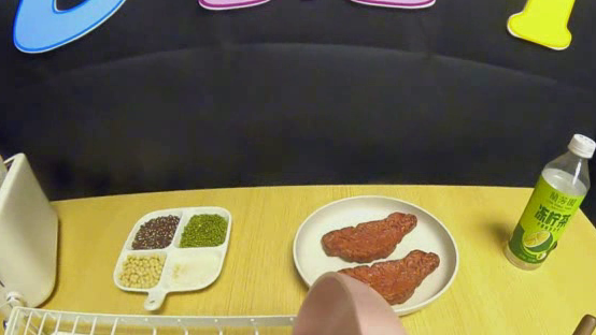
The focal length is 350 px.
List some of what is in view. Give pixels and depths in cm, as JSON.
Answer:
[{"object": "green-labelled plastic bottle", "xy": [549, 209], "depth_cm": 30.6}, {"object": "pale wooden tabletop", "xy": [487, 329], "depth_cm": 28.8}]

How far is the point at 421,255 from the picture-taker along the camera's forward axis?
1.216 feet

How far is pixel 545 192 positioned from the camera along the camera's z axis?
0.31 m

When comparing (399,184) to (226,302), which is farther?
(399,184)

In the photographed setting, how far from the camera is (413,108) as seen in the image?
1.844 feet

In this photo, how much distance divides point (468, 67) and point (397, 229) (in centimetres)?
34.3

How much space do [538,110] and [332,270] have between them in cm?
53.4

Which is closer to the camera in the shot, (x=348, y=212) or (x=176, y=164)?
(x=348, y=212)

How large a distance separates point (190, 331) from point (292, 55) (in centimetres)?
43.6

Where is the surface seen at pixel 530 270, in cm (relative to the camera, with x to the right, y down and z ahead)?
(28.7, 13.9, 35.0)

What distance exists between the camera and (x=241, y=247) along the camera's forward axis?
1.433 ft

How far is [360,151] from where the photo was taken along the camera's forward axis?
0.60m

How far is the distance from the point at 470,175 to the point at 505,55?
28.6 cm

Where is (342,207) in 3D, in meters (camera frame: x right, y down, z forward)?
(0.058, 0.060, 0.457)

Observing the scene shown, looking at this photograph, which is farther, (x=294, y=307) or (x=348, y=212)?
(x=348, y=212)

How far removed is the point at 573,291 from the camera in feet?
1.00

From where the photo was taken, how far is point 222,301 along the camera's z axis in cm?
36.1

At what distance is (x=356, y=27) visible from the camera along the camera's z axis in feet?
1.61
